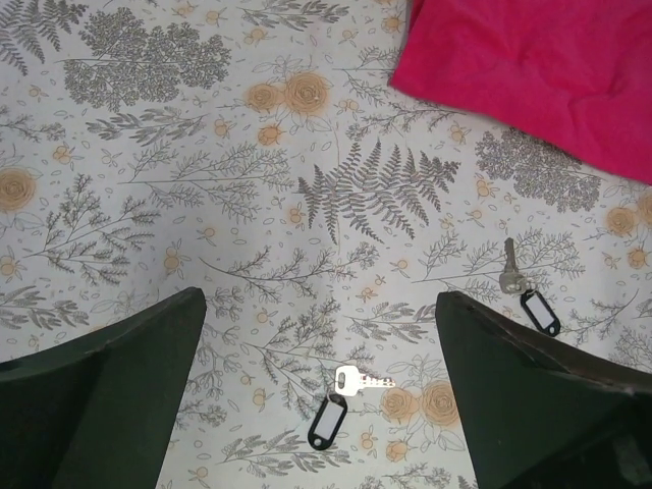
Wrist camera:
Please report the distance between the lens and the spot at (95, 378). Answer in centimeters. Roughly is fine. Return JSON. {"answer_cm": 8}
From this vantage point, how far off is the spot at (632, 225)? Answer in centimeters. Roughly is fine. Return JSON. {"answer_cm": 39}
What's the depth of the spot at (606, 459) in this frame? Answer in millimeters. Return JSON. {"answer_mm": 63}
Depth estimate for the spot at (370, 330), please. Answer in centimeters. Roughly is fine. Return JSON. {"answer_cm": 35}
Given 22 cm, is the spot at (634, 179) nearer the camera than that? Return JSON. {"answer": false}
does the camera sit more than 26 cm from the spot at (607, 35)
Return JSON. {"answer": true}
